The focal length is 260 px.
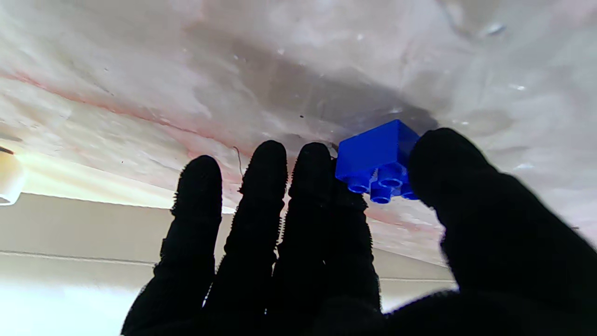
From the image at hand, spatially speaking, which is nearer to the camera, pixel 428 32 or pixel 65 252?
pixel 428 32

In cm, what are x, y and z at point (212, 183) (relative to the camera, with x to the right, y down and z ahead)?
(-3.3, 0.7, 10.7)

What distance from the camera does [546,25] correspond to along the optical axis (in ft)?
0.198

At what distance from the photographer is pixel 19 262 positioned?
0.232m

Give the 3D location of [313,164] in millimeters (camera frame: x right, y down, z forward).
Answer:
(10, -1, 107)

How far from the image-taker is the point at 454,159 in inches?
2.74

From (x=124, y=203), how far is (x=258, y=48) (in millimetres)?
276

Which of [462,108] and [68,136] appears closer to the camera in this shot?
[462,108]

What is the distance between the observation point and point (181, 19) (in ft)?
0.267

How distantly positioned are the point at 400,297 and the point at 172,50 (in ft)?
1.221

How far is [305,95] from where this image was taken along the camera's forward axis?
102mm

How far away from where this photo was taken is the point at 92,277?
0.802 ft

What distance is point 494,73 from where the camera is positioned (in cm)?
7.5

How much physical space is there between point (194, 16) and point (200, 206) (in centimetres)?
6.8

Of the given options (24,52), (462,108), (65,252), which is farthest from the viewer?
(65,252)

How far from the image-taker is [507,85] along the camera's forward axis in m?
0.078

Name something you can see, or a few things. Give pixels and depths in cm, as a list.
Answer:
- small blue brick [375, 158]: 9.7 cm

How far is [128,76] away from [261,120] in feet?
0.208
